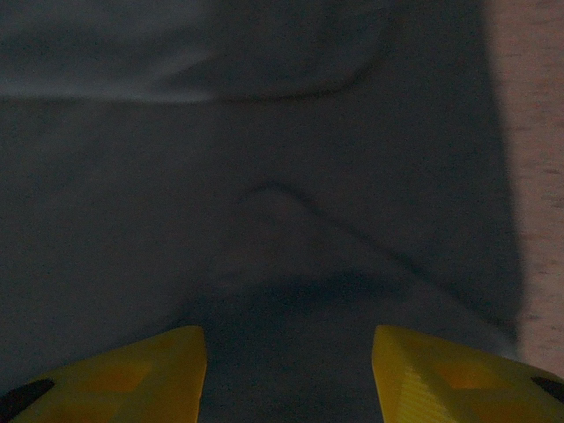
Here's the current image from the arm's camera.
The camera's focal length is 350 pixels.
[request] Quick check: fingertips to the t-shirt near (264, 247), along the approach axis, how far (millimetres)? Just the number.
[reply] 74
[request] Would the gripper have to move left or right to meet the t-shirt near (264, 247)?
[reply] left
